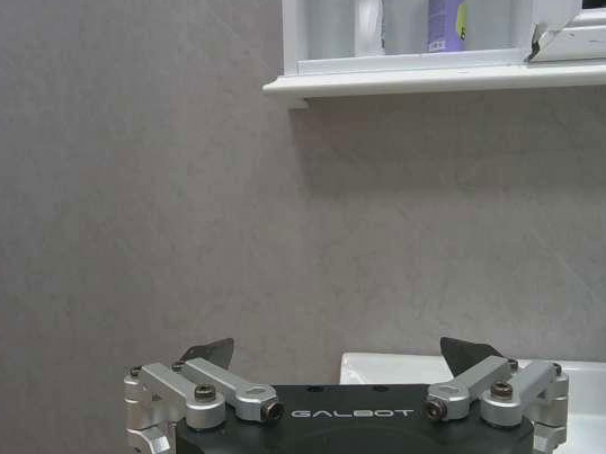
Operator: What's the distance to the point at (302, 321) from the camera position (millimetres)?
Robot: 683 mm
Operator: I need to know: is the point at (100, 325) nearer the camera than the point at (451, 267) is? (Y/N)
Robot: N
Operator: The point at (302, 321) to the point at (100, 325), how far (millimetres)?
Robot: 350 mm
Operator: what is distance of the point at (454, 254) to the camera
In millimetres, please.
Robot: 626 mm
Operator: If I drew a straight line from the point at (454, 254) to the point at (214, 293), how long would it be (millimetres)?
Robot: 371 mm
